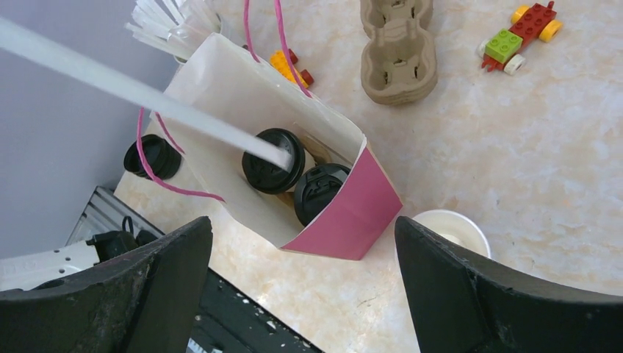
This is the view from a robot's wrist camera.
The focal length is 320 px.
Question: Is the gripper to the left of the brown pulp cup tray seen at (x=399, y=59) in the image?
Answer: Yep.

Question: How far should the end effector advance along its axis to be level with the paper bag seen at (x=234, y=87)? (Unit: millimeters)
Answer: 246

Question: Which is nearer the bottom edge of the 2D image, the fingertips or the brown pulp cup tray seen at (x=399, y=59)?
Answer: The fingertips.

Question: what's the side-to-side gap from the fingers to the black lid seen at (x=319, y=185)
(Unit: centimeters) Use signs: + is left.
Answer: -1.3

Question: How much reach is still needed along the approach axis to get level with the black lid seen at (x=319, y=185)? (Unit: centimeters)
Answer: 16.4

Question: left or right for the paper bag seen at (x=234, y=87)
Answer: left

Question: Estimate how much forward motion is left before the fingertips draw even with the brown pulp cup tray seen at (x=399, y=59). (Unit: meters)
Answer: 0.382

